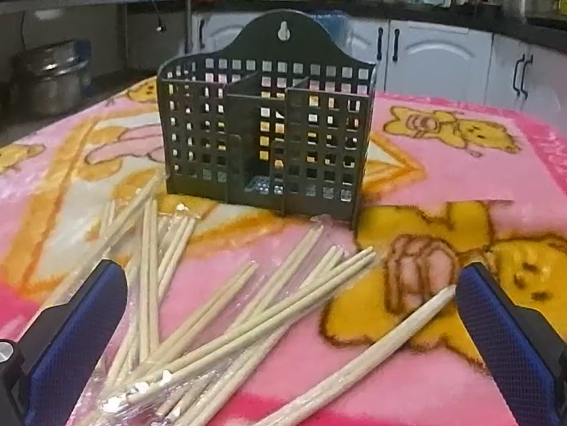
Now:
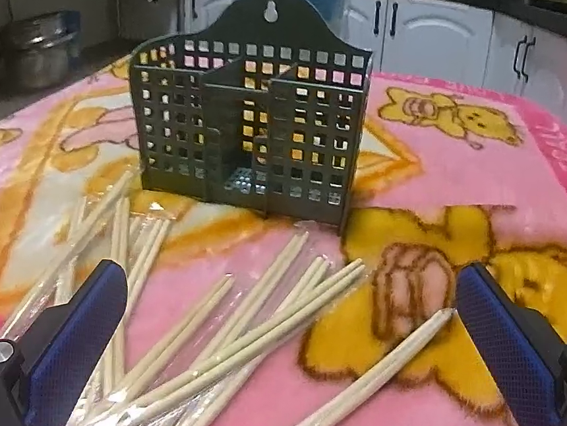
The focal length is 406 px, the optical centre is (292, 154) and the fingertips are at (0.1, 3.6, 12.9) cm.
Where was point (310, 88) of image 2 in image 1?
[321, 96]
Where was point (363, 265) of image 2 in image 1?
[374, 252]
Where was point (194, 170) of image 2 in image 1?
[216, 174]
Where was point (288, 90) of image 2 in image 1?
[302, 98]
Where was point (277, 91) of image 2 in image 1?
[292, 99]
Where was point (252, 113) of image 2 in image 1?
[268, 124]
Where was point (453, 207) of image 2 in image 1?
[455, 202]
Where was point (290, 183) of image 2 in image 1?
[306, 183]
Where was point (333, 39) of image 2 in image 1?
[341, 54]
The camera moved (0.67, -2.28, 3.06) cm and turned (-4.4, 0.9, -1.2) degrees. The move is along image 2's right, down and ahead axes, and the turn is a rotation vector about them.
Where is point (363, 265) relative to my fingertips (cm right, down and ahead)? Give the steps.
Same point in image 1: (374, 252)
Lens distortion: small
Without the rotation = (374, 252) rotated by (4.4, -0.9, 1.2) degrees = (364, 221)
Parallax in y = 221 - 265 = -44 px
Pixels from centre = 221 - 154 = 67 px
Depth = (focal length * move down - pixels from centre * move ahead) / parallax = (406 * (-2.28) - 67 * 3.06) / (-44) = (-925.68 - 205.02) / (-44) = -1130.7 / (-44) = 25.7 cm
Right of the camera ≈ 4.6 cm
Down from the camera ≈ 7.3 cm
From the fingertips = (right, down, depth) - fingertips = (4.6, 7.3, 25.7) - (0.1, 3.6, 12.9) = (4.5, 3.7, 12.8) cm
Would the fingertips close on that exact spot? no
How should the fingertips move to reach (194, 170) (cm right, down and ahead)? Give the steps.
Same point in image 1: (216, 174)
Lens distortion: small
Without the rotation = (216, 174) rotated by (4.4, -0.9, 1.2) degrees = (209, 141)
Parallax in y = 141 - 170 = -29 px
Pixels from centre = 141 - 154 = -13 px
Depth = (focal length * move down - pixels from centre * move ahead) / parallax = (406 * (-2.28) - (-13) * 3.06) / (-29) = (-925.68 - (-39.78)) / (-29) = -885.9 / (-29) = 30.5 cm
Right of the camera ≈ -7.6 cm
Down from the camera ≈ 1.2 cm
From the fingertips = (right, down, depth) - fingertips = (-7.6, 1.2, 30.5) - (0.1, 3.6, 12.9) = (-7.7, -2.4, 17.6) cm
Would the fingertips close on that exact spot? no
